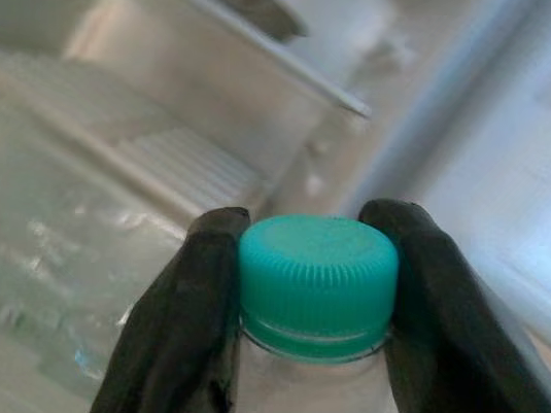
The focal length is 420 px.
(1) How much further away from here is the point at (x=57, y=255) than the point at (x=289, y=301)?
Solution: approximately 33.2cm
(2) In this picture, how far from the camera is the teal-capped bottle at (x=318, y=271)?
Solution: approximately 6.9cm
(3) Let me know the depth of the point at (x=217, y=290).
Solution: approximately 6.6cm
(4) How much distance separates the camera from the point at (x=312, y=266)?
Solution: approximately 7.0cm
(5) distance camera the point at (x=452, y=279)
Solution: approximately 6.6cm
(6) How long would a straight line from the teal-capped bottle at (x=318, y=271) to the point at (x=237, y=327) be?
Solution: approximately 1.9cm
